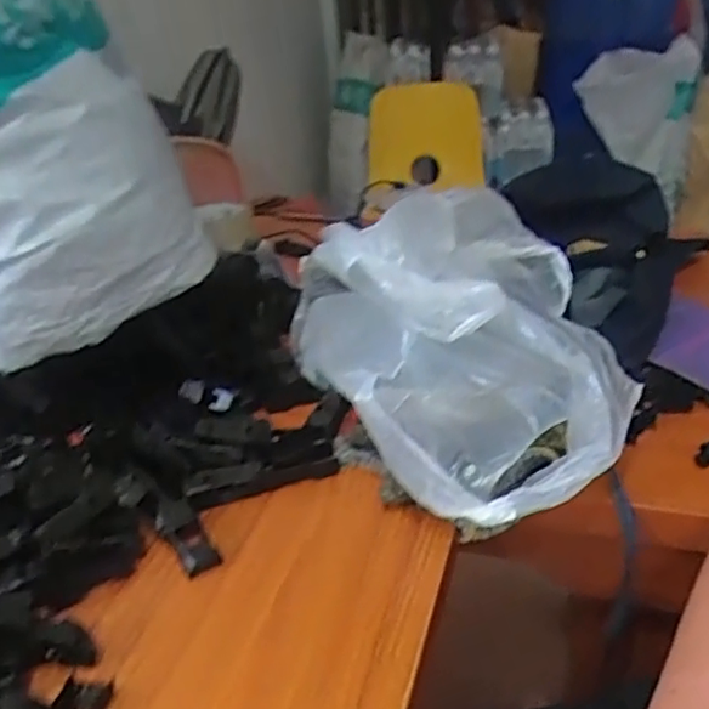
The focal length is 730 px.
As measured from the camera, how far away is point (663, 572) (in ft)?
1.669

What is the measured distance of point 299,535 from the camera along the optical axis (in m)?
0.466

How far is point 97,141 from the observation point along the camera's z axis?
52.3cm

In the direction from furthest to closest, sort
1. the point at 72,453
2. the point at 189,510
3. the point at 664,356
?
the point at 664,356 > the point at 72,453 > the point at 189,510

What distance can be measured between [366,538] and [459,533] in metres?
0.059

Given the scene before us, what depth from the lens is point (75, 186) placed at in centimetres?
50.6

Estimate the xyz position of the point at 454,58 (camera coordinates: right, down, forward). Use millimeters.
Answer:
(377, -1112, 2740)

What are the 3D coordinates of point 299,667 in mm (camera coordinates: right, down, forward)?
(-29, 166, 387)

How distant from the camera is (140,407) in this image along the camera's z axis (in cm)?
62.5

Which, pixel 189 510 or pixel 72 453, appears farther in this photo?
pixel 72 453

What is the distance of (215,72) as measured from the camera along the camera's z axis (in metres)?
2.127

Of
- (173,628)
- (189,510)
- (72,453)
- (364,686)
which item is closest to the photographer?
(364,686)

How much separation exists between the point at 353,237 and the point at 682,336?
1.028ft

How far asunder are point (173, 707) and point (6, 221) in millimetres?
324

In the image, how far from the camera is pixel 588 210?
70.6cm

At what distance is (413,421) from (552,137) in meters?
2.564

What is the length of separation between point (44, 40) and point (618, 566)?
55.4cm

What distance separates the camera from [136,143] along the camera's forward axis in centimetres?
56.3

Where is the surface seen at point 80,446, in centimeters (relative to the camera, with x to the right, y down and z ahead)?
(-19.8, 6.6, 52.7)

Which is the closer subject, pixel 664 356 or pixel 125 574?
pixel 125 574

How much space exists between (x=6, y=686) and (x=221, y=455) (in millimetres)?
186

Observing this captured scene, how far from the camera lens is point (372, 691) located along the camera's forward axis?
0.370m

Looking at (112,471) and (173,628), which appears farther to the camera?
(112,471)
